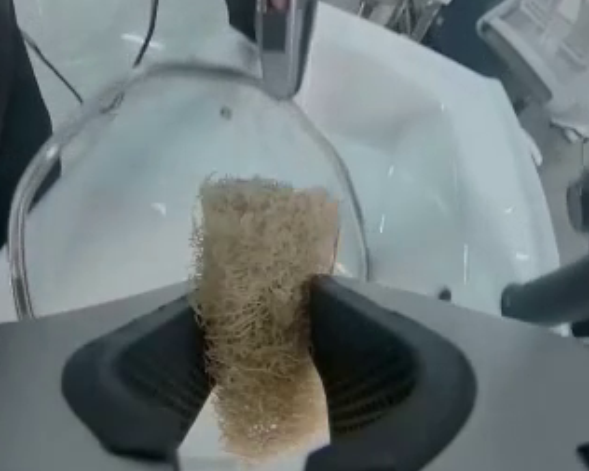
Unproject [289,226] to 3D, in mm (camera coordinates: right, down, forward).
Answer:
(-2, -3, 105)

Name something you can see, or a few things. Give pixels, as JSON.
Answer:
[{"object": "tan loofah scrubber", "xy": [263, 302]}]

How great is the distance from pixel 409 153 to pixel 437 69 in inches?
5.32

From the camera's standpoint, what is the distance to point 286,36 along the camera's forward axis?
0.173 metres

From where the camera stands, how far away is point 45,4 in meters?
1.198

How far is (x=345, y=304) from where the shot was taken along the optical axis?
9.6 centimetres

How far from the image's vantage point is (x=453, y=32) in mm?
949

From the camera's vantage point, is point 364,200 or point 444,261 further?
point 364,200

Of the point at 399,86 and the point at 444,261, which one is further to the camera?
the point at 399,86

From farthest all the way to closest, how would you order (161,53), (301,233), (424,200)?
(161,53) > (424,200) > (301,233)

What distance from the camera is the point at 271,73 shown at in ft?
0.646

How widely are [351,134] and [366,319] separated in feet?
1.079

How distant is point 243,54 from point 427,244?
0.868 ft

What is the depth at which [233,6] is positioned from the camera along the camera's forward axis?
188 mm

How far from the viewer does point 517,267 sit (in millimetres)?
225

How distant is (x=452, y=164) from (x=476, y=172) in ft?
0.087

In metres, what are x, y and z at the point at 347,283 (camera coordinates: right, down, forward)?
(0.020, 0.018, 0.109)

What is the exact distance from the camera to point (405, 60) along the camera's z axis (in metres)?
0.320
